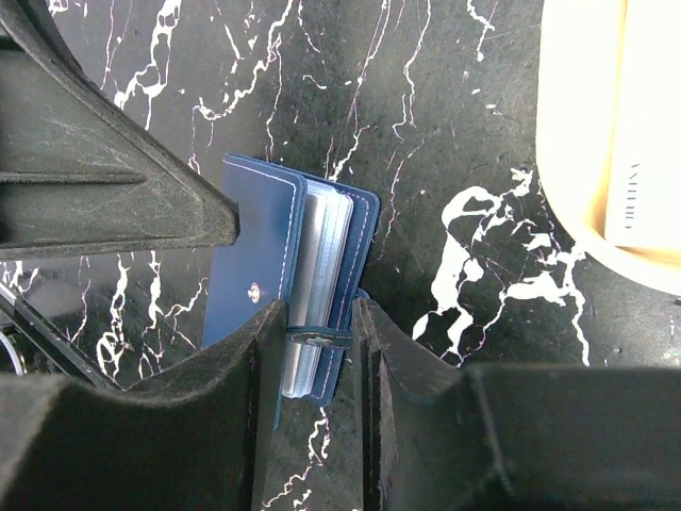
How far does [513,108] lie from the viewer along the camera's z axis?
0.472ft

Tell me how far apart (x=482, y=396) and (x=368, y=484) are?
0.072 m

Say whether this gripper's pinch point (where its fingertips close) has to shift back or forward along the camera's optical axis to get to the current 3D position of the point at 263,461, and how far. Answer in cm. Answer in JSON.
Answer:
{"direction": "back", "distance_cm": 5.1}

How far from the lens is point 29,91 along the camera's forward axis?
121 millimetres

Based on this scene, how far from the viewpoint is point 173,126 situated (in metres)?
0.228

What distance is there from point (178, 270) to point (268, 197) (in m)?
0.109

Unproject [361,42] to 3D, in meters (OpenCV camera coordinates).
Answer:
(0.008, -0.087, 0.167)

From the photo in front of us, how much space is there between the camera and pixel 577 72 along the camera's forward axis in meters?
0.119

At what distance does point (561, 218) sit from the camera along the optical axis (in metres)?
0.104

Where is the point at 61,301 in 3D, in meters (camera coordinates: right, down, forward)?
(-0.215, 0.032, 0.319)

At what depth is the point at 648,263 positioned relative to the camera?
102 millimetres

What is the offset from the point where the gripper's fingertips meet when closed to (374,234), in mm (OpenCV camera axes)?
(22, -27, 28)

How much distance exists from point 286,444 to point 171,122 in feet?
0.607

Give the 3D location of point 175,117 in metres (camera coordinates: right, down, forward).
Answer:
(-0.090, -0.077, 0.226)

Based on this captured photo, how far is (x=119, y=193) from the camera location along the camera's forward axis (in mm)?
134

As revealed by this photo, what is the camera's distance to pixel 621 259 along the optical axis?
104 mm

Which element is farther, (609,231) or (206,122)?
(206,122)

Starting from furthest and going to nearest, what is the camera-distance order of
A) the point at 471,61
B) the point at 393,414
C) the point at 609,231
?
the point at 471,61
the point at 609,231
the point at 393,414

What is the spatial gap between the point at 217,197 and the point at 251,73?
8.5cm

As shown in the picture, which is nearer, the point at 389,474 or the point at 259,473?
the point at 389,474

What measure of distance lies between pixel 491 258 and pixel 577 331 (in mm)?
38

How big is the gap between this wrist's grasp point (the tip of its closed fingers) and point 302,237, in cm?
3.2

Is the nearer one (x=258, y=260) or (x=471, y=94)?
(x=471, y=94)

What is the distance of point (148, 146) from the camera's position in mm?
133

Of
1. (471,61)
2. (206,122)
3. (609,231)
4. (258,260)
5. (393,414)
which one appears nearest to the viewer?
(393,414)

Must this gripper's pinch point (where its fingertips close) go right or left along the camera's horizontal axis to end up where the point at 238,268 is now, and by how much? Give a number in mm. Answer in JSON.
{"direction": "left", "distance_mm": 37}

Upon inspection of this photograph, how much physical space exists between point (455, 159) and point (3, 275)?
40.0 centimetres
